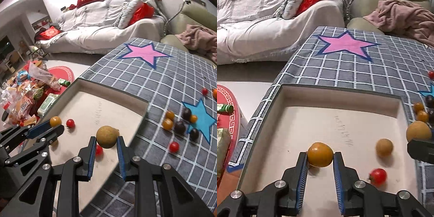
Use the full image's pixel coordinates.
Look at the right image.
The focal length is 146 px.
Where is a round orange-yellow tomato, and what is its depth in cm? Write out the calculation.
Position in the image: (320, 154)
Edge pixels: (307, 155), (333, 153)
Span in pixels = sqrt((333 - 307)**2 + (155 - 153)**2) = 26 px
Real span ~ 2.1 cm
Distance = focal length * real span / span in pixels = 146 * 2.1 / 26 = 11.8 cm
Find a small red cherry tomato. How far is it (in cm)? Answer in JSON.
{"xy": [378, 176], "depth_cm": 15.2}
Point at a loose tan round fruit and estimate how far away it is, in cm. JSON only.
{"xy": [384, 147], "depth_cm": 17.1}
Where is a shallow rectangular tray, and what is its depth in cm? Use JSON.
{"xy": [338, 92], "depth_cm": 23.4}
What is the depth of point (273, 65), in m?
1.260
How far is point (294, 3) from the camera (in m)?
0.815
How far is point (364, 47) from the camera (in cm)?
40.1
